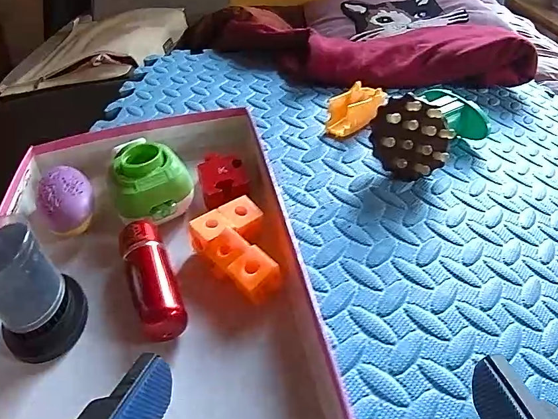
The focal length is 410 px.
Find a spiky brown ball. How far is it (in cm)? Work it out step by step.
Position in the image: (410, 135)
Edge pixels: (386, 103), (433, 171)
Size in pixels = √((433 − 386)² + (171 − 103)²) = 83 px
Actual size ≈ 6.2 cm
Depth = focal length × actual size ÷ size in pixels = 410 × 6.2 ÷ 83 = 30.6 cm
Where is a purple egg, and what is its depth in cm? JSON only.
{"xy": [64, 192], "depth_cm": 22.5}
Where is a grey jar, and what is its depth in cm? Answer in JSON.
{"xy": [20, 286], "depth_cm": 14.9}
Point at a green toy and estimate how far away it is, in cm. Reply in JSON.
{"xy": [148, 183], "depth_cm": 22.4}
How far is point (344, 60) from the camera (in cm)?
39.8
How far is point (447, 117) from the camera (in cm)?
32.2
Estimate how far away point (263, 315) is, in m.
0.207
